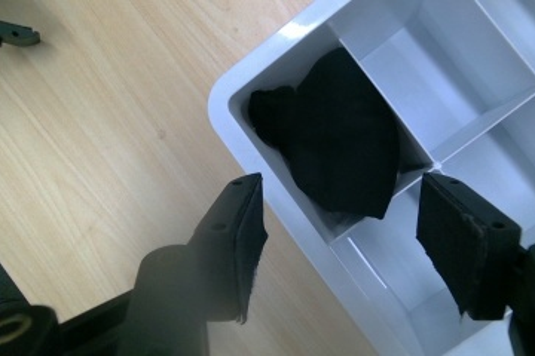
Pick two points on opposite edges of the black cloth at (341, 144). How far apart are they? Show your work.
Real size ≈ 7.4 cm
Opposite edges: (297, 86), (388, 204)
Size in pixels = sqrt((388 - 297)^2 + (204 - 86)^2) = 149 px
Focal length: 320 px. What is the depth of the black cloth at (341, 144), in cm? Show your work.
Depth = focal length * real size / size in pixels = 320 * 7.4 / 149 = 15.9 cm
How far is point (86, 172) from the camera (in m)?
0.221
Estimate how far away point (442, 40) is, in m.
0.191
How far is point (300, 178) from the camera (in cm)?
15.6
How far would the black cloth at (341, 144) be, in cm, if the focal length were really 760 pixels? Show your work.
Depth = focal length * real size / size in pixels = 760 * 7.4 / 149 = 37.7 cm
